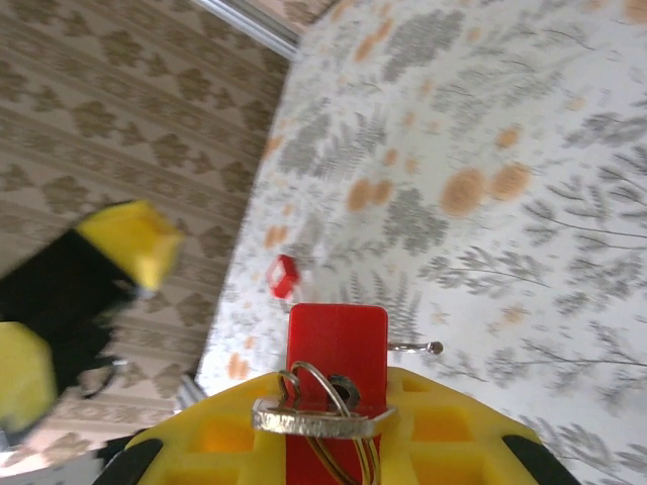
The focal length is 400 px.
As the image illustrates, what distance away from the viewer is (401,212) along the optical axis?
378 mm

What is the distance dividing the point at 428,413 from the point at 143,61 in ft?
2.733

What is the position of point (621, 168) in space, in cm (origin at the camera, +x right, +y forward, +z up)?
(17.1, 22.7, 4.3)

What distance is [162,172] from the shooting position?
2.456 feet

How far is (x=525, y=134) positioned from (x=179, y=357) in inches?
28.10

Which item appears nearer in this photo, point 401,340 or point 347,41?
point 401,340

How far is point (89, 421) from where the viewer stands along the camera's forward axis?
2.252ft

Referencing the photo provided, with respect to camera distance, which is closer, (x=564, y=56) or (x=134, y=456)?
(x=134, y=456)

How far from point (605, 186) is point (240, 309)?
526mm

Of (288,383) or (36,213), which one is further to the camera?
(36,213)

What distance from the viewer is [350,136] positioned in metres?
0.505

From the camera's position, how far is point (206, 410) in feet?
0.239

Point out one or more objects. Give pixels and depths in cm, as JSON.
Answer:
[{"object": "padlock", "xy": [337, 344], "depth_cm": 7.9}, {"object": "key", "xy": [325, 416], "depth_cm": 6.0}]

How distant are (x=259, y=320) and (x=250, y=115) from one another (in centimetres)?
47.4

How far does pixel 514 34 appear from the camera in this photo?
0.326 m

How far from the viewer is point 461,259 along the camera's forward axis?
0.303 metres

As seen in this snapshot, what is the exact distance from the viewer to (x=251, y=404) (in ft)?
0.246

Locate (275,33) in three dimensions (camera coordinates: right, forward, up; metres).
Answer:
(-0.108, 0.831, 0.441)
